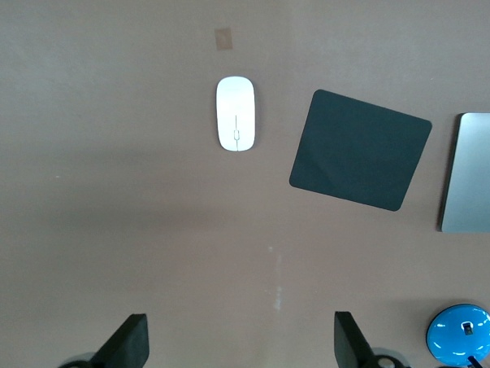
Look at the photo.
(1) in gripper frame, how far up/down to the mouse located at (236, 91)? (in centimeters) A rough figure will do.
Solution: 20 up
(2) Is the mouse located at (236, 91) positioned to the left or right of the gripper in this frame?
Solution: left
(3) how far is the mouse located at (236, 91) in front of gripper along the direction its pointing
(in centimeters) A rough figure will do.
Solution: 34
